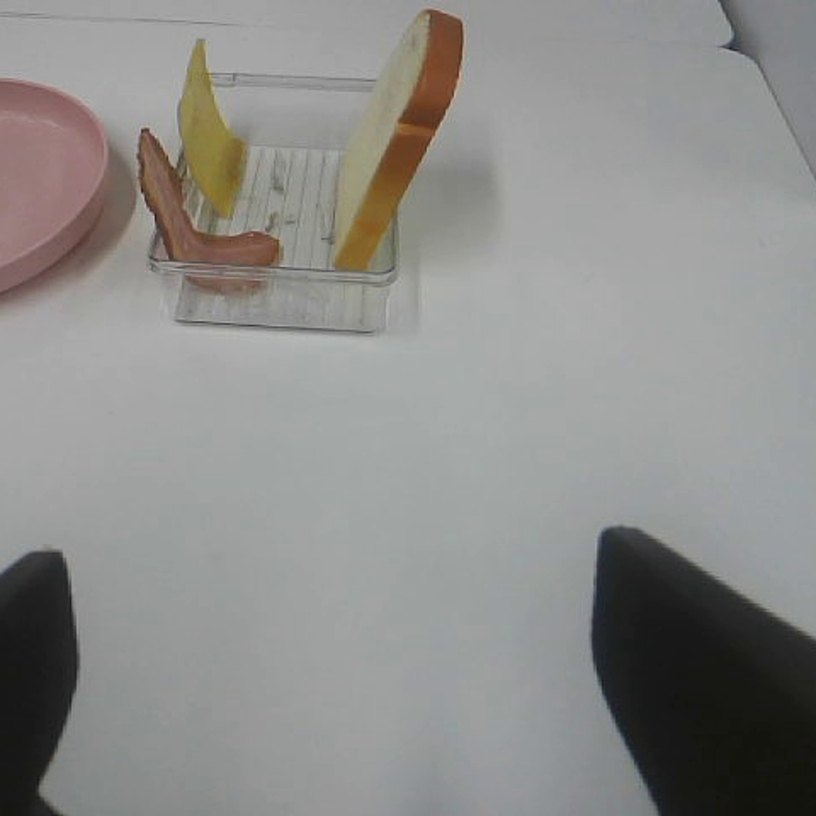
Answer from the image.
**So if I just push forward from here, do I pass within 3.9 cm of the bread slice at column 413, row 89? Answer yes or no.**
No

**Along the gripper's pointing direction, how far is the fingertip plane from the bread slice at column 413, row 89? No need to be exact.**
0.34 m

